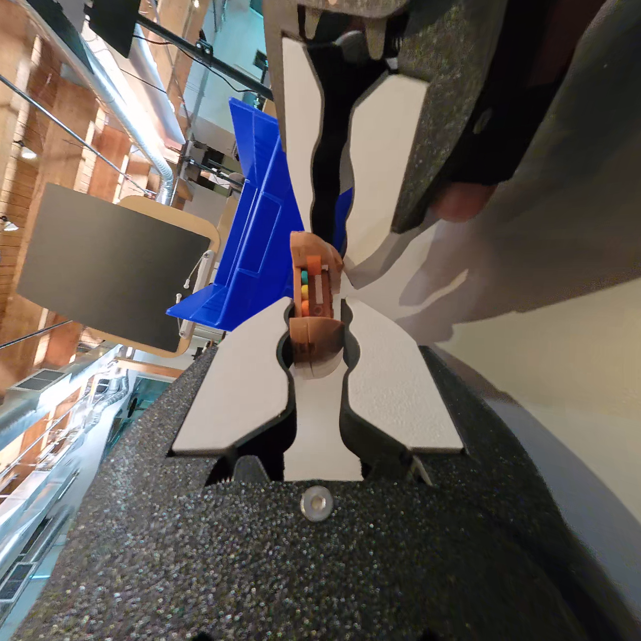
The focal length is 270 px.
Tell me how far into the scene the point at (x=38, y=181) sits, measured from the camera. Use a full sentence. In this image, the depth of the point at (x=38, y=181) is roughly 3446 mm.
Could you estimate how far the point at (x=349, y=338) is from the camera? Use a full sentence. Looking through the camera, the point at (x=349, y=338) is about 104 mm away.
How far is the point at (x=40, y=342) from where the picture was taken? Use a full sentence. The range from the camera to the point at (x=40, y=342) is 4147 mm.
Along the viewing direction, how far away is the point at (x=131, y=65)? Use a full sentence. The range from the camera to the point at (x=131, y=65) is 3382 mm.
The point at (x=563, y=37) and the point at (x=262, y=290): which is further from the camera? Use a full sentence. Out of the point at (x=563, y=37) and the point at (x=262, y=290), the one further from the camera is the point at (x=262, y=290).
Please report the distance between the lens and the point at (x=298, y=471). Use a full sentence. From where the picture was taken, the point at (x=298, y=471) is about 246 mm away.
Compute the norm of the vector from the point at (x=298, y=471) to the point at (x=262, y=290). Use a full sentence. The point at (x=262, y=290) lies at a distance from the point at (x=298, y=471) of about 177 mm.
